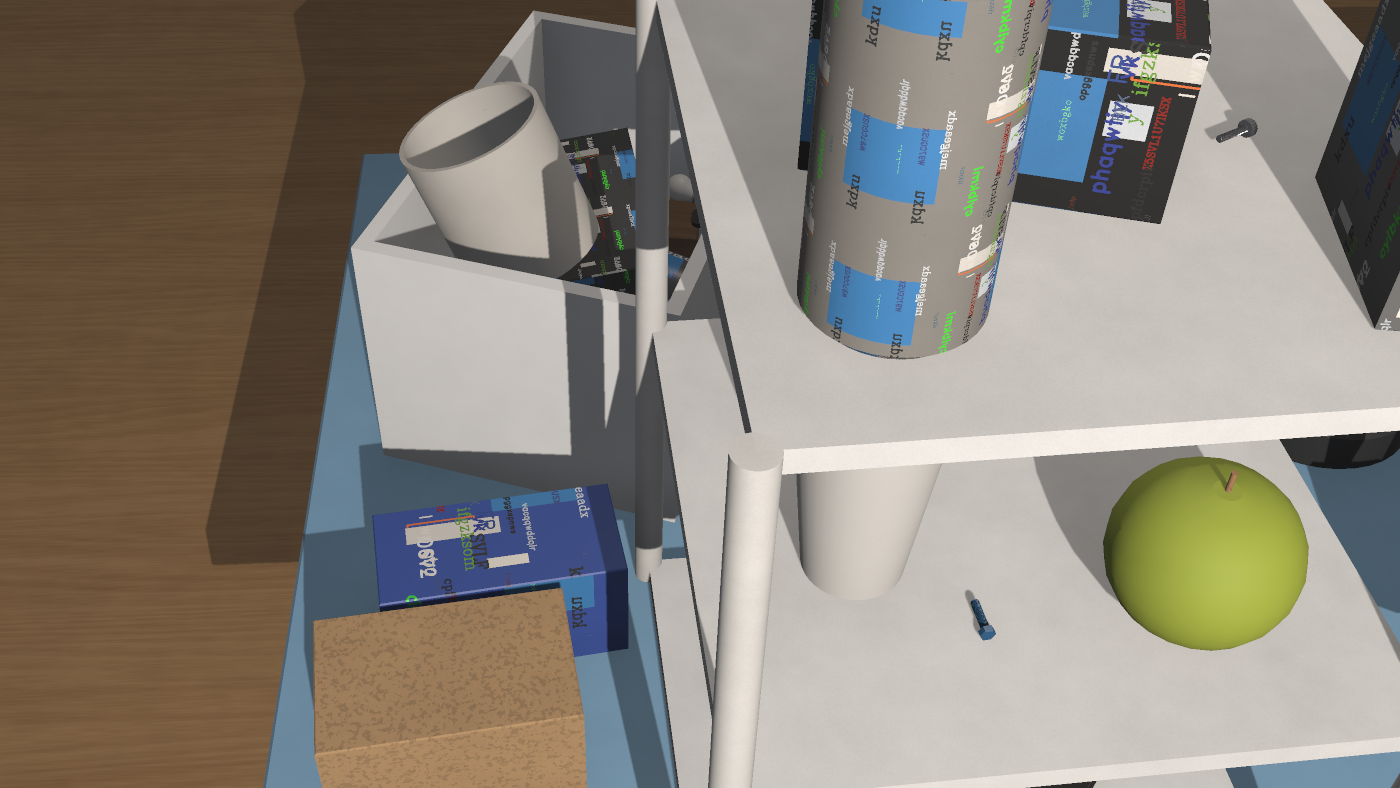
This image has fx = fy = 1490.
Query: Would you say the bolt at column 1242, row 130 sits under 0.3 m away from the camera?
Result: No.
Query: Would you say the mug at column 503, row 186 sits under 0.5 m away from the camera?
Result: No.
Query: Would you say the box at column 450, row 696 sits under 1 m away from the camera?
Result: Yes.
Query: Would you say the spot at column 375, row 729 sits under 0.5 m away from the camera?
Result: No.
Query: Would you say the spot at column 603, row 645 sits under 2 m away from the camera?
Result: Yes.
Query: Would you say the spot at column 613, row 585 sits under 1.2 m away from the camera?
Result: Yes.
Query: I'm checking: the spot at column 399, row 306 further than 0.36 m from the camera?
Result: Yes.
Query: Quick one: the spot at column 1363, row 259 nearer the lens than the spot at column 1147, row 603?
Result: Yes.
